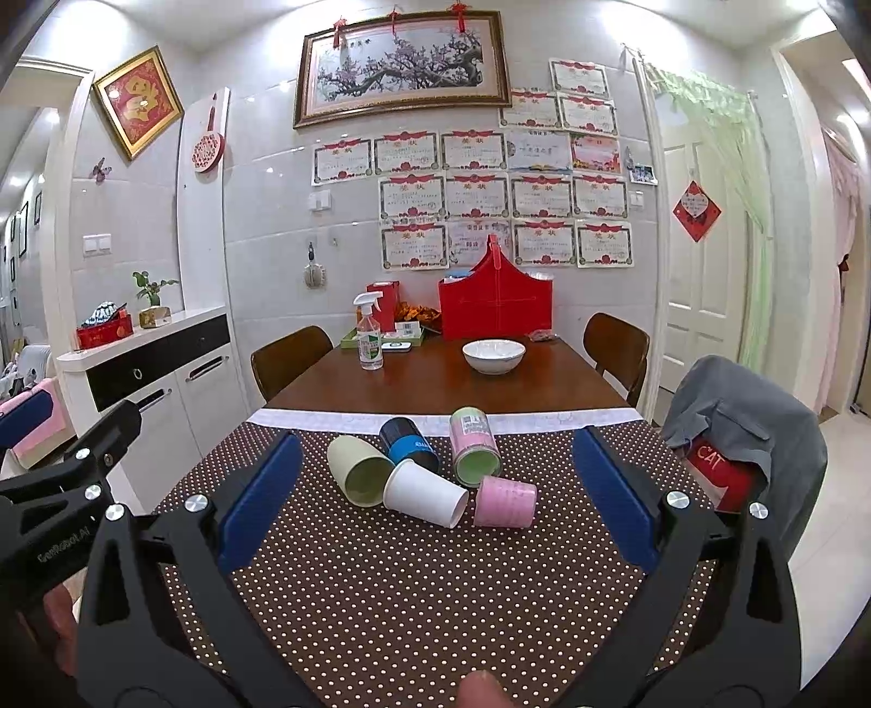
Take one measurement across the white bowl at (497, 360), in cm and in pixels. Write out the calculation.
Physical size ≈ 14.9 cm
Opposite edges: (465, 357), (522, 357)
Size in pixels = 522 - 465 = 57 px
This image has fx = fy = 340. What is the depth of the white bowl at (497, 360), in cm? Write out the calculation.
Distance from the camera = focal length * physical size / size in pixels = 340 * 14.9 / 57 = 88.9 cm
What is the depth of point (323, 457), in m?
0.537
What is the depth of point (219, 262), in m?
1.440
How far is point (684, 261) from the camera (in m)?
1.880
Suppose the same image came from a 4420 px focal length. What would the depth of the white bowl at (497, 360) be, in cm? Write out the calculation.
Distance from the camera = focal length * physical size / size in pixels = 4420 * 14.9 / 57 = 1155.4 cm
